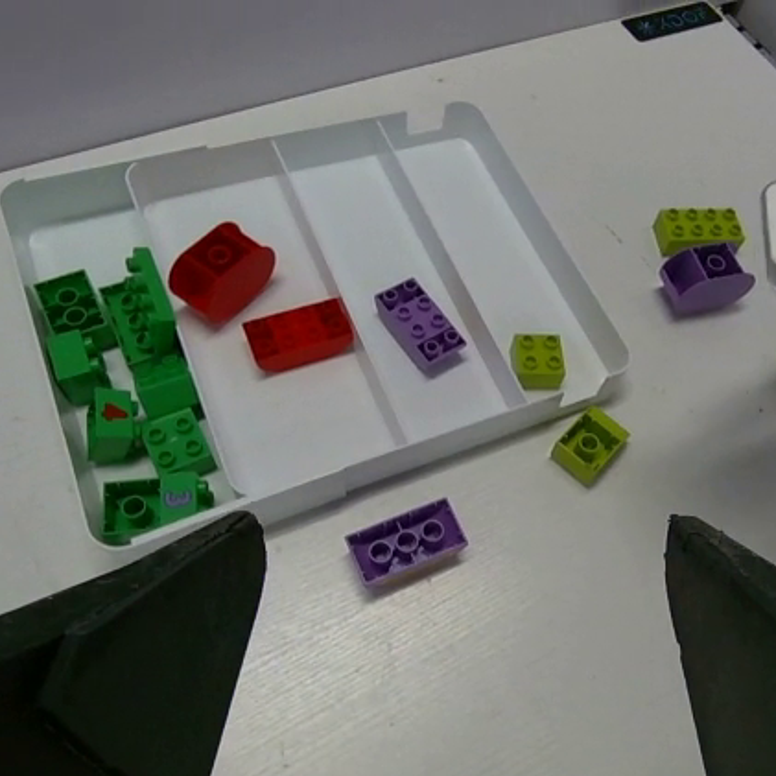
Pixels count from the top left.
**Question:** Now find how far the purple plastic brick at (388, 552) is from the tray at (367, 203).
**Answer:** 27.5 cm

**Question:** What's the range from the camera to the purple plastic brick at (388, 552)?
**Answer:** 42.0 cm

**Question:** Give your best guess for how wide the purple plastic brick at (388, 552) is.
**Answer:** 3.3 cm

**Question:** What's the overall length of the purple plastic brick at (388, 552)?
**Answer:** 6.2 cm

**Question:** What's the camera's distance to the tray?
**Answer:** 54.2 cm

